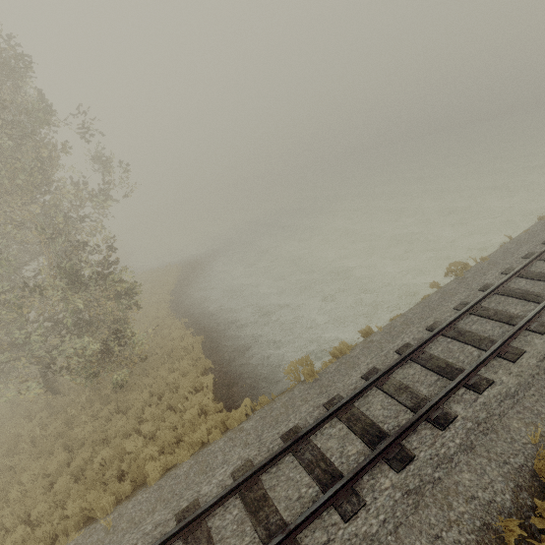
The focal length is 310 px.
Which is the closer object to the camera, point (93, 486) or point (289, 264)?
point (93, 486)

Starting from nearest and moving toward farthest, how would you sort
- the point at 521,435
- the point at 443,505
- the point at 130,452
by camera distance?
the point at 443,505
the point at 521,435
the point at 130,452

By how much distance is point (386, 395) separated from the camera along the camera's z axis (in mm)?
8200

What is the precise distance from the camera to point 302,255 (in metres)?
23.4

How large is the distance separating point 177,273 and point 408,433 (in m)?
24.2

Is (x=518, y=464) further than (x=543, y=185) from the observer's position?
No

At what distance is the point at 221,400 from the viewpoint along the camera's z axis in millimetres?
11093

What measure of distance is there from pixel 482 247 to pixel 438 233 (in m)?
3.69

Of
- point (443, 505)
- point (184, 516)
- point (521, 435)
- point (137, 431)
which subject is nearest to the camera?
point (443, 505)

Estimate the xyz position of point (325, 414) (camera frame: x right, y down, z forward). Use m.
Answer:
(1.32, 3.57, 7.97)

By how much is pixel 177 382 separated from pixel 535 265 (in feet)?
46.2

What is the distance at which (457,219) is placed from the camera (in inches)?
830

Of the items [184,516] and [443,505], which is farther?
[184,516]

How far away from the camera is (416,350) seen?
9201mm

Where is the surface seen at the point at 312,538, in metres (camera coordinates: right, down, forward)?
(0.73, 4.86, 5.83)

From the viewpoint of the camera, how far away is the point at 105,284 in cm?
1171

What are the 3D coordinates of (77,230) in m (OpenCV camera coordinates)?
(-8.37, -1.80, 13.51)

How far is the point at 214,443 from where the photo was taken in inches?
349

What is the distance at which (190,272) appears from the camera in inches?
1093

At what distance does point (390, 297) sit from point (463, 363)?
627cm
